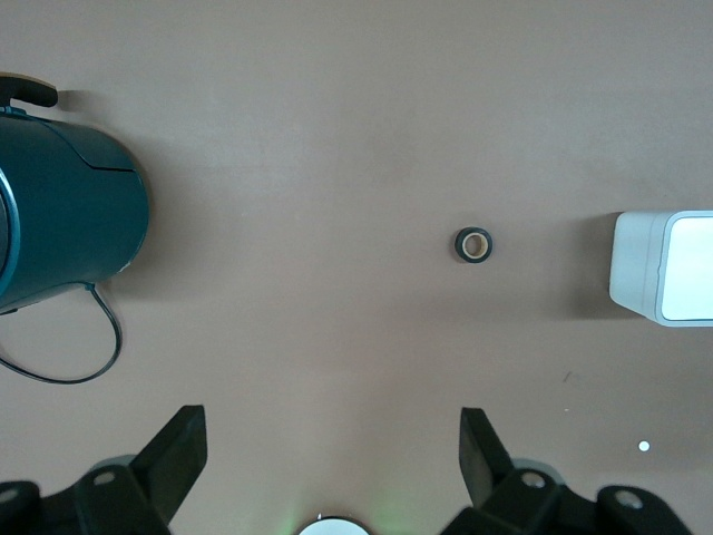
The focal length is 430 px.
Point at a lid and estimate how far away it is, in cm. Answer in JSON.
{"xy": [686, 266], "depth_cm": 53.7}
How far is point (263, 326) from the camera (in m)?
0.677
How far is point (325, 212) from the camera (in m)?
0.645
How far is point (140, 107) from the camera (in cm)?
61.5
